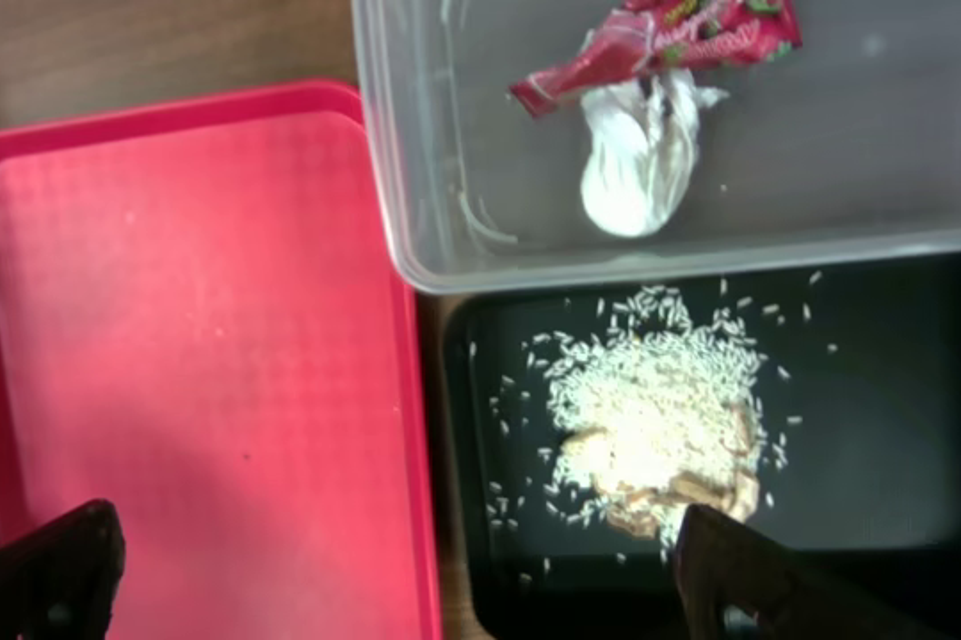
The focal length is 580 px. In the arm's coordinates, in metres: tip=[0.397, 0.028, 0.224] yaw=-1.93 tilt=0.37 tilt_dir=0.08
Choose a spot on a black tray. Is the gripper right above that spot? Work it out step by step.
Black tray: at (872, 489)
Spot straight below the gripper: (469, 343)
Error right in the picture ≈ 0.205 m
Error up in the picture ≈ -0.069 m
Picture right, in the arm's axes = (cos(yaw), sin(yaw)) = (cos(-1.93), sin(-1.93)) = (-0.352, -0.936)
Picture up, in the arm's axes = (-sin(yaw), cos(yaw)) = (0.936, -0.352)
Move = error right × picture right + error up × picture up = 0.205 × (-0.352, -0.936) + (-0.069) × (0.936, -0.352) = (-0.137, -0.168) m
Goal = tip + move = (0.397, 0.028) + (-0.137, -0.168) = (0.260, -0.140) m
Length of the move = √((-0.137)² + (-0.168)²) = 0.217 m
Lined up (within 0.02 m)? 0.217 ≥ 0.02, so no
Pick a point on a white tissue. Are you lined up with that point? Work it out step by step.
White tissue: at (643, 130)
Spot straight below the gripper: (469, 343)
Error right in the picture ≈ 0.079 m
Error up in the picture ≈ 0.105 m
Picture right, in the arm's axes = (cos(yaw), sin(yaw)) = (cos(-1.93), sin(-1.93)) = (-0.352, -0.936)
Picture up, in the arm's axes = (-sin(yaw), cos(yaw)) = (0.936, -0.352)
Move = error right × picture right + error up × picture up = 0.079 × (-0.352, -0.936) + 0.105 × (0.936, -0.352) = (0.070, -0.111) m
Goal = tip + move = (0.397, 0.028) + (0.070, -0.111) = (0.467, -0.083) m
Length of the move = √(0.070² + (-0.111)²) = 0.131 m
Lined up (within 0.02 m)? 0.131 ≥ 0.02, so no
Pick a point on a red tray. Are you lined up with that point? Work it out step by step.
Red tray: at (187, 319)
Spot straight below the gripper: (469, 343)
Error right in the picture ≈ -0.173 m
Error up in the picture ≈ 0.010 m
Picture right, in the arm's axes = (cos(yaw), sin(yaw)) = (cos(-1.93), sin(-1.93)) = (-0.352, -0.936)
Picture up, in the arm's axes = (-sin(yaw), cos(yaw)) = (0.936, -0.352)
Move = error right × picture right + error up × picture up = -0.173 × (-0.352, -0.936) + 0.010 × (0.936, -0.352) = (0.070, 0.158) m
Goal = tip + move = (0.397, 0.028) + (0.070, 0.158) = (0.467, 0.186) m
Length of the move = √(0.070² + 0.158²) = 0.173 m
Lined up (within 0.02 m)? 0.173 ≥ 0.02, so no
